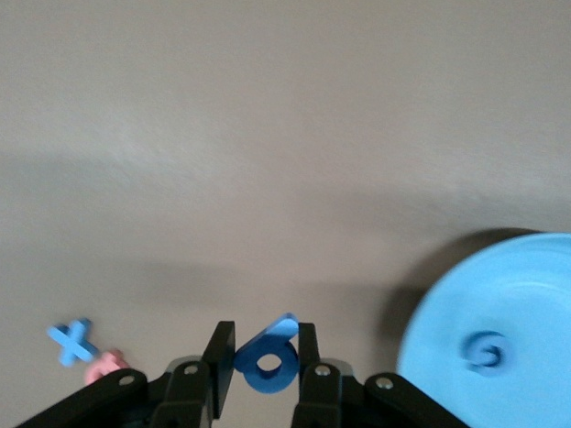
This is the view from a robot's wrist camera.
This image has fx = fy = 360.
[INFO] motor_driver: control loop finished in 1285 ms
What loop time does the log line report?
1285 ms
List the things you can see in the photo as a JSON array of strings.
["black gripper", "blue 6-shaped piece", "blue X-shaped piece", "pink piece", "blue plate", "small curved blue piece on the plate"]
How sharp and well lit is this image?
The image is a little soft and grainy, with dim lighting and soft shadows on the surface.
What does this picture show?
A black gripper has a blue 6-shaped piece between its fingers above a plain pale surface, with a blue X-shaped piece and a pink piece to the left and a blue plate holding a small blue piece to the right.
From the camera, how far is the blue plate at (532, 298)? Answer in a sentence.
It's 25.2 centimetres away.
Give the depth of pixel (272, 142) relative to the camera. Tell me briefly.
25.7 centimetres or so.
